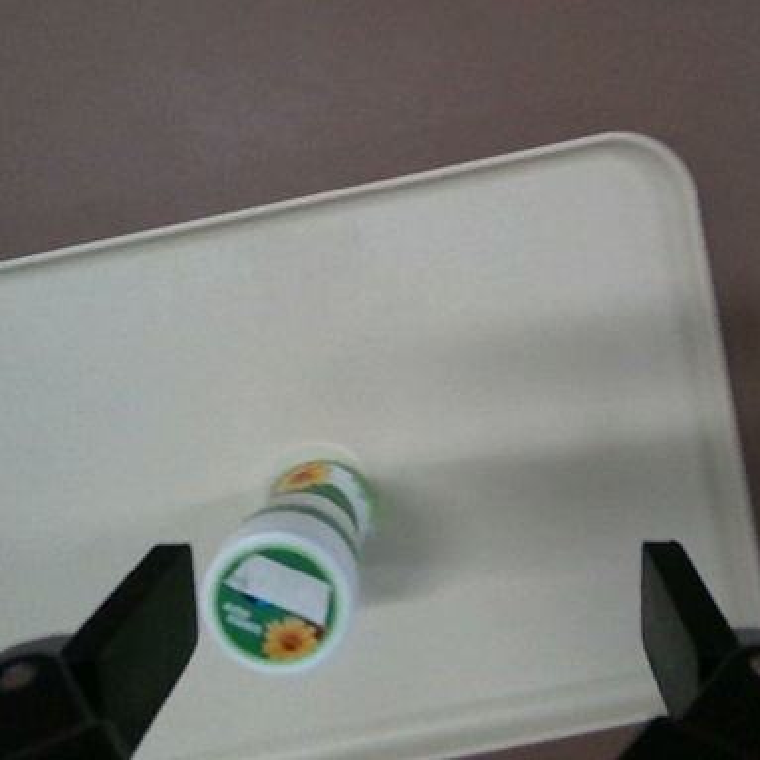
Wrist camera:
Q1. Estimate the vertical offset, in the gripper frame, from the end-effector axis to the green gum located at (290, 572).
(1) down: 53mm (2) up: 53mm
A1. 1

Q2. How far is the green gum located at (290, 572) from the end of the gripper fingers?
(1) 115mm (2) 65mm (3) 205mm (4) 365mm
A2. 1

